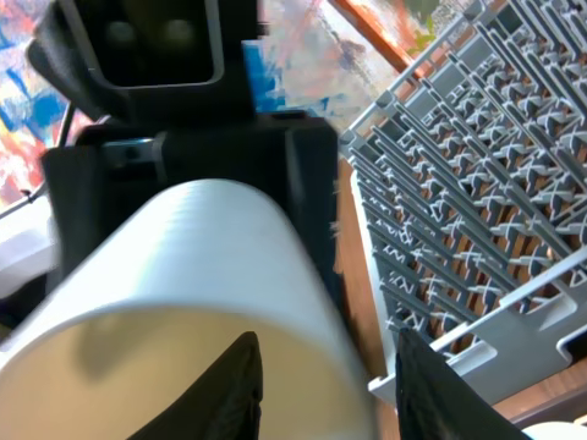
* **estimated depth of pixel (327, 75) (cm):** 91.8
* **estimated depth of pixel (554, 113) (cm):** 45.7
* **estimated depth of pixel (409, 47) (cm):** 85.6
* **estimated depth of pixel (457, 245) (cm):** 49.3
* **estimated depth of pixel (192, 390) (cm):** 6.7
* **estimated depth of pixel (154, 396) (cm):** 12.4
